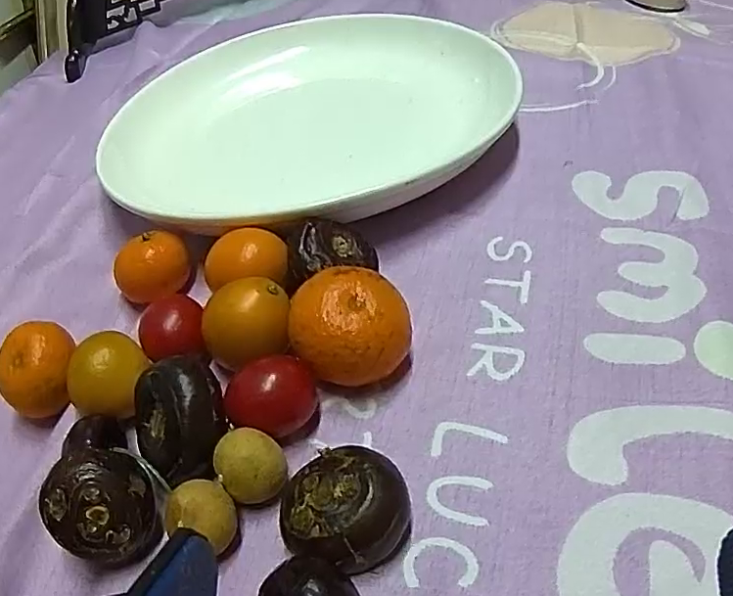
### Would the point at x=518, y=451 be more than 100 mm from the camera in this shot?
Yes.

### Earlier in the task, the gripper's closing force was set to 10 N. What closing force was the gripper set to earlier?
It was set to 10 N.

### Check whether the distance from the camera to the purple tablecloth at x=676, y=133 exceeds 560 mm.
No.

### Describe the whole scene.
A pale oval dish sits on a purple cloth printed with white lettering. In front of it is a loose cluster of round produce, including orange citrus, small red and yellow pieces, tan ones and shiny dark brown ones. Part of a dark blue gripper shows at the bottom edge.

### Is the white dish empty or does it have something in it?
The white dish is empty.

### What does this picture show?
It shows a group of orange, red, yellow, tan and dark brown produce next to a white oval dish on a purple cloth.

